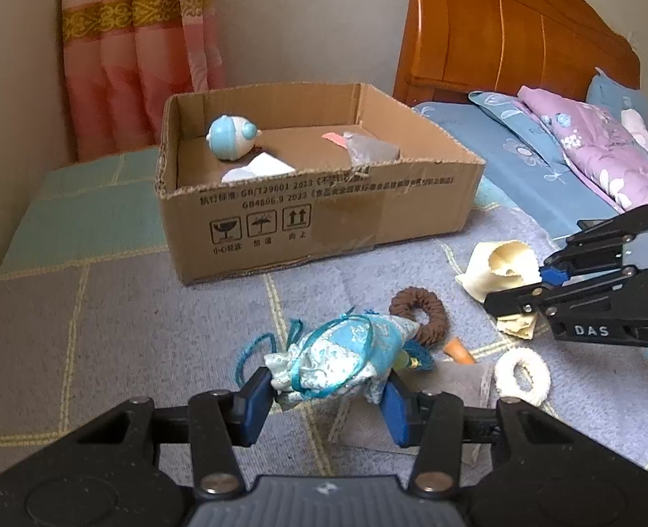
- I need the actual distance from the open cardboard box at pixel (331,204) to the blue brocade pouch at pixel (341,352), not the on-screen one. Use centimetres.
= 14.0
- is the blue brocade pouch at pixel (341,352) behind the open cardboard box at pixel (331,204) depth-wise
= No
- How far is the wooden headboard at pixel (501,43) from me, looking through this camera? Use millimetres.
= 1009
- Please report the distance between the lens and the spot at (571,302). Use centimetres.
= 17.1
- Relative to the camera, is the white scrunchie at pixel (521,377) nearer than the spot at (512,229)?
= Yes
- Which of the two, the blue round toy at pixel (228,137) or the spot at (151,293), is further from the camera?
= blue round toy at pixel (228,137)
